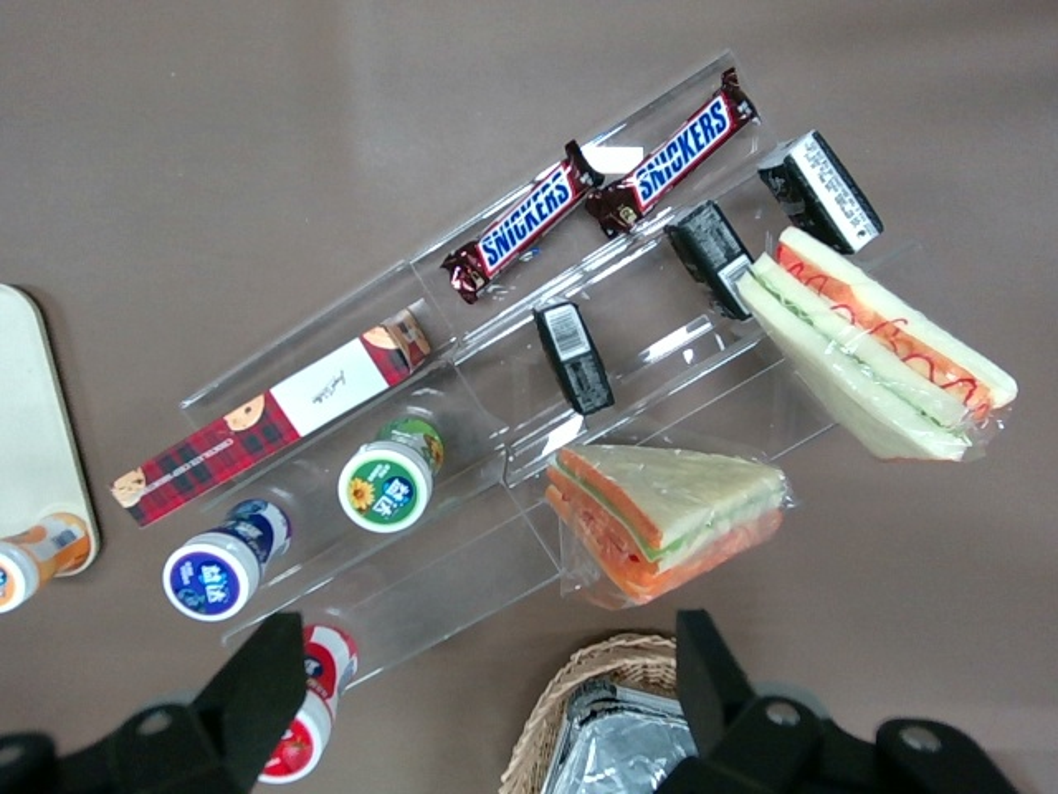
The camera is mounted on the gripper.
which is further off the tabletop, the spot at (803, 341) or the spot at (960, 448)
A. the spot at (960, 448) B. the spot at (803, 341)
A
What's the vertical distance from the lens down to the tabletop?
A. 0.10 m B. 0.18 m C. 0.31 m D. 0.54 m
D
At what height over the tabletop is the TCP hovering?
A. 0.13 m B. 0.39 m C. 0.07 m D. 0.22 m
B
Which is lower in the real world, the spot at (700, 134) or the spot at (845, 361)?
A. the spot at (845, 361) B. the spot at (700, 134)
B
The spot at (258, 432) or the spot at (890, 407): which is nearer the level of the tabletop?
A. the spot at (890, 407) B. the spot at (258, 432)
B
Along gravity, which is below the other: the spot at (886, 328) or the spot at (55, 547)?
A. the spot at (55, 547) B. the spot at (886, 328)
A
